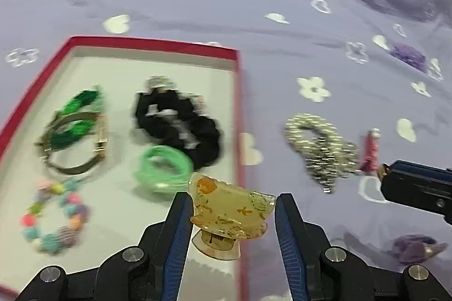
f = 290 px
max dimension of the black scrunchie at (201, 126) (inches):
3.5
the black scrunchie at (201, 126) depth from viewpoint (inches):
9.7
